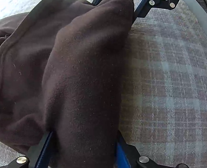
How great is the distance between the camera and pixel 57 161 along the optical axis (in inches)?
3.83

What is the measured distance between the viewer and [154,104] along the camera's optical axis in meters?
0.138

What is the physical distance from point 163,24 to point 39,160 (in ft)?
0.808

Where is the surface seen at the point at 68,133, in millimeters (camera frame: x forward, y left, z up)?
(96, 26, -37)

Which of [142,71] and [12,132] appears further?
[142,71]

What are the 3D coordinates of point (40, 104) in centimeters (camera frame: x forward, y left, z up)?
(12.1, 6.0, -1.9)

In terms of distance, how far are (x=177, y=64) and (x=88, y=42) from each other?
0.400ft

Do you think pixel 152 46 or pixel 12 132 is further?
pixel 152 46

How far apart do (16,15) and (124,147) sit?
0.279 meters

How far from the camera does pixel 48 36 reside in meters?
0.155

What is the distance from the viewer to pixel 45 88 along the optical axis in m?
0.112

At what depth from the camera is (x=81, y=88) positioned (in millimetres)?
99

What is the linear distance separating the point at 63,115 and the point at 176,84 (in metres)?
0.131

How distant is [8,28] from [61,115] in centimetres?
18.5

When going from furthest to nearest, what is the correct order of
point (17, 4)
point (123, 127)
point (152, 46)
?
point (17, 4) > point (152, 46) > point (123, 127)

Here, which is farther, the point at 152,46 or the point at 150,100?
the point at 152,46

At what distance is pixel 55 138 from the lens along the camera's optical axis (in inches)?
3.93

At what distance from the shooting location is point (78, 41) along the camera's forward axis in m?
0.111

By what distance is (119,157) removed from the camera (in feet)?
0.290

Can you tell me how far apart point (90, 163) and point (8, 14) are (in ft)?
1.269

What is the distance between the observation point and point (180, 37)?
18.7cm

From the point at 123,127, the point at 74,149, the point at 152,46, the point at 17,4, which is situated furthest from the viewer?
the point at 17,4

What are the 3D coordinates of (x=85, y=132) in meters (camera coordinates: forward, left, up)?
(0.094, 0.013, -0.035)
